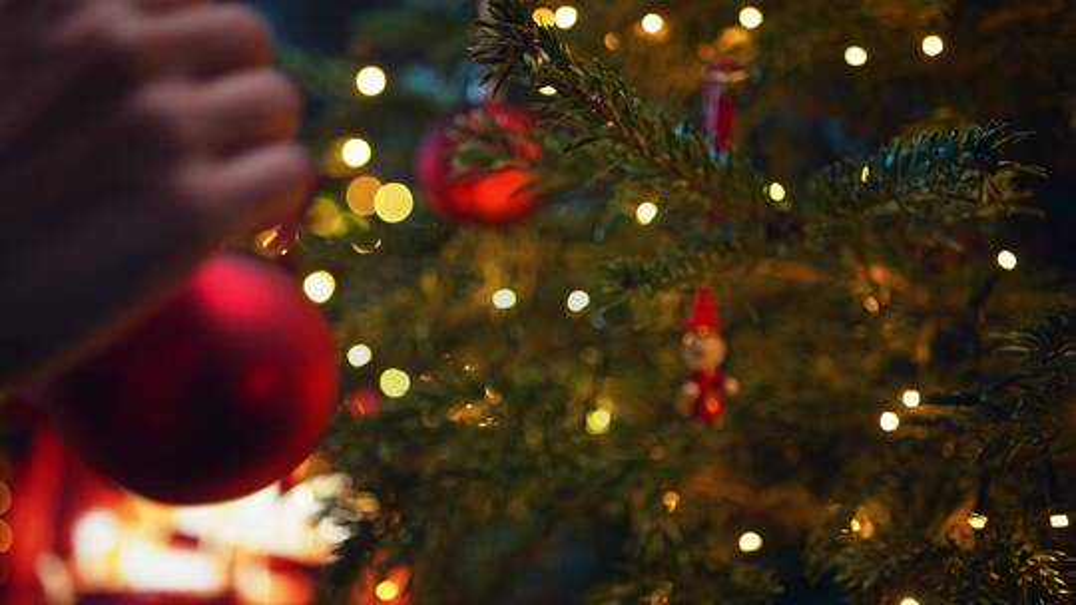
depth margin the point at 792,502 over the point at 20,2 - 28.3 cm
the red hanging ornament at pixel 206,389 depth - 54.5 cm
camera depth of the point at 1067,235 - 76.0 cm
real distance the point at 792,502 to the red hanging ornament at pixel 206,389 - 33.3 cm
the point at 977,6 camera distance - 72.9 cm
